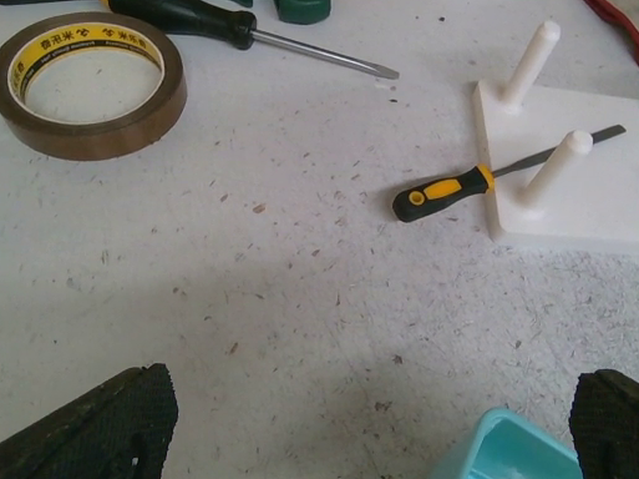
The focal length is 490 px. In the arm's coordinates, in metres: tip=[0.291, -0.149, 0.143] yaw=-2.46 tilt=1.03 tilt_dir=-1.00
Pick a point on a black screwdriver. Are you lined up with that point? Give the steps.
Black screwdriver: pixel (218, 21)
Going straight down, the gripper lands at: (327, 474)
Gap right in the picture ~ -0.086 m
Gap up in the picture ~ 0.255 m
Picture right, in the arm's axes = (cos(yaw), sin(yaw)) = (cos(-2.46), sin(-2.46)) = (-0.777, -0.630)
Picture up, in the arm's axes = (-sin(yaw), cos(yaw)) = (0.630, -0.777)
Move = gap right * picture right + gap up * picture up = -0.086 * (-0.777, -0.630) + 0.255 * (0.630, -0.777) = (0.227, -0.144) m
New position = tip + move = (0.291, -0.149) + (0.227, -0.144) = (0.518, -0.293) m
Length of the move = sqrt(0.227**2 + (-0.144)**2) = 0.269 m
Lined up (within 0.02 m)? 0.269 >= 0.02, so no
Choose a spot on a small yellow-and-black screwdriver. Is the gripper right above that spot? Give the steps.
Small yellow-and-black screwdriver: pixel (449, 187)
Going straight down, the gripper lands at: (327, 474)
Gap right in the picture ~ 0.058 m
Gap up in the picture ~ 0.140 m
Picture right, in the arm's axes = (cos(yaw), sin(yaw)) = (cos(-2.46), sin(-2.46)) = (-0.777, -0.630)
Picture up, in the arm's axes = (-sin(yaw), cos(yaw)) = (0.630, -0.777)
Move = gap right * picture right + gap up * picture up = 0.058 * (-0.777, -0.630) + 0.140 * (0.630, -0.777) = (0.043, -0.145) m
New position = tip + move = (0.291, -0.149) + (0.043, -0.145) = (0.334, -0.294) m
Length of the move = sqrt(0.043**2 + (-0.145)**2) = 0.151 m
Lined up (within 0.02 m)? 0.151 >= 0.02, so no
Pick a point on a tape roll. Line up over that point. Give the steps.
Tape roll: pixel (89, 84)
Going straight down, the gripper lands at: (327, 474)
Gap right in the picture ~ -0.155 m
Gap up in the picture ~ 0.204 m
Picture right, in the arm's axes = (cos(yaw), sin(yaw)) = (cos(-2.46), sin(-2.46)) = (-0.777, -0.630)
Picture up, in the arm's axes = (-sin(yaw), cos(yaw)) = (0.630, -0.777)
Move = gap right * picture right + gap up * picture up = -0.155 * (-0.777, -0.630) + 0.204 * (0.630, -0.777) = (0.249, -0.061) m
New position = tip + move = (0.291, -0.149) + (0.249, -0.061) = (0.540, -0.210) m
Length of the move = sqrt(0.249**2 + (-0.061)**2) = 0.256 m
Lined up before the move (within 0.02 m)? 0.256 >= 0.02, so no
